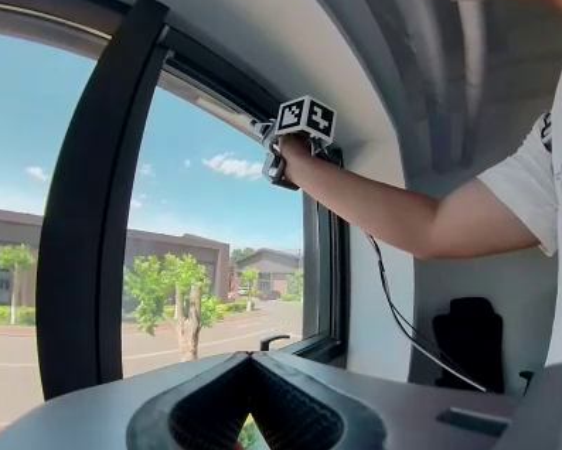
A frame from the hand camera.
Operator: distance camera point (x=285, y=120)
Give it in cm. Round it.
Robot: 37 centimetres
Operator: I need to know which is nearer the camera, point (x=136, y=329) or point (x=401, y=353).
Robot: point (x=136, y=329)
Operator: How far from the camera would you say point (x=242, y=191) is in cm? Round it.
Robot: 63 centimetres
Operator: Let me know the depth of point (x=118, y=286). Give it in cm. Round it.
Robot: 25 centimetres
Operator: Distance from point (x=285, y=120) to point (x=142, y=126) in cm? Round it.
Robot: 26 centimetres
Operator: Report the depth value at point (x=142, y=126). Give it in cm. Round it.
Robot: 32 centimetres
Operator: What's the camera's distance to point (x=435, y=279) in cm? Round it.
Robot: 150 centimetres
Operator: Estimate how far point (x=401, y=353) lies from point (x=435, y=279) in the physical scene. Give it in cm. Round it.
Robot: 108 centimetres
